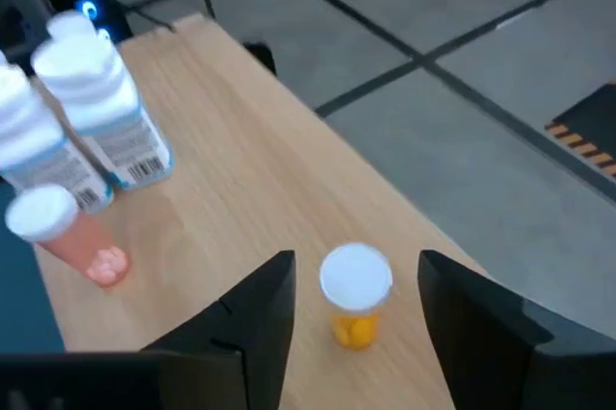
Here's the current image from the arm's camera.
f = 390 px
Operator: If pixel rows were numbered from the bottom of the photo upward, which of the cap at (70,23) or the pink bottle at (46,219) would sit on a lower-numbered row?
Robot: the pink bottle
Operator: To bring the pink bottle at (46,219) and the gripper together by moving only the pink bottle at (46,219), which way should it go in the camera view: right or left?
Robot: right
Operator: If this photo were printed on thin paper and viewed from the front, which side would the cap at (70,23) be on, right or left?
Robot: left
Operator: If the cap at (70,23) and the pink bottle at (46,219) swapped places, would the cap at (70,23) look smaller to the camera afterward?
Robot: no
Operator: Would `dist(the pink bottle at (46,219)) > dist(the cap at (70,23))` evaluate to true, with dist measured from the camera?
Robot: no
